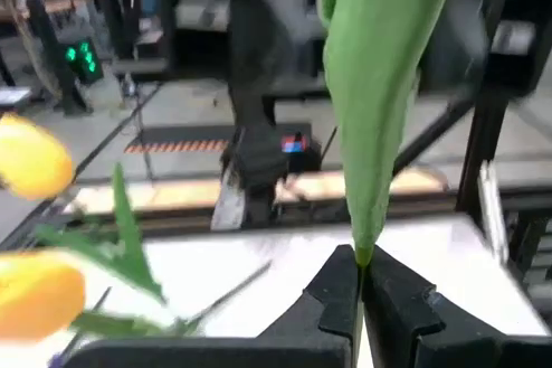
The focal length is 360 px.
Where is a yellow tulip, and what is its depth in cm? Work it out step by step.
Position in the image: (25, 152)
Edges: (2, 183), (50, 135)
Size in pixels = √((50 - 2)² + (183 - 135)²) = 68 px
Physical size ≈ 3.6 cm
Depth = focal length × physical size / size in pixels = 360 × 3.6 / 68 = 19.1 cm
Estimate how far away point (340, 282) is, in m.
0.080
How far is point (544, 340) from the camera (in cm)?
3.6
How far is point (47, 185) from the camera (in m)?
0.209
